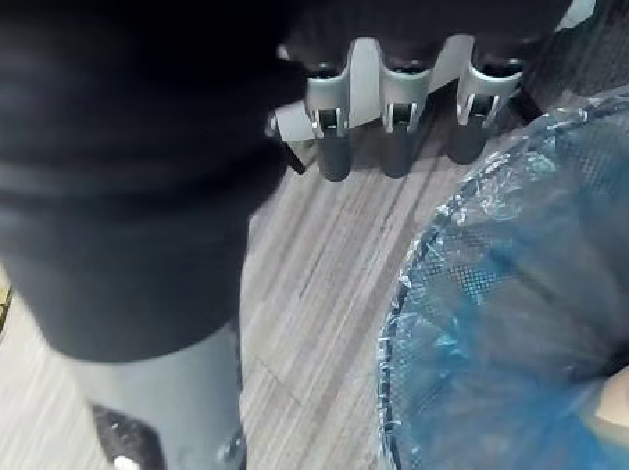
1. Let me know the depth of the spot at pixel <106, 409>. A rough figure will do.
Roughly 0.06 metres from the viewpoint.
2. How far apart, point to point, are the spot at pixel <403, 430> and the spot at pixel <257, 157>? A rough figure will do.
The distance is about 0.20 metres.
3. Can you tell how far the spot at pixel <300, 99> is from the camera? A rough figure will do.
Approximately 0.06 metres.
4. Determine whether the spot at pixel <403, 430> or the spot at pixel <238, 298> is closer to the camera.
The spot at pixel <238, 298> is in front.
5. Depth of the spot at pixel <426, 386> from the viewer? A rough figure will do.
The spot at pixel <426, 386> sits about 0.22 metres away.
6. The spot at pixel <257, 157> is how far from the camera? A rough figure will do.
Close to 0.06 metres.
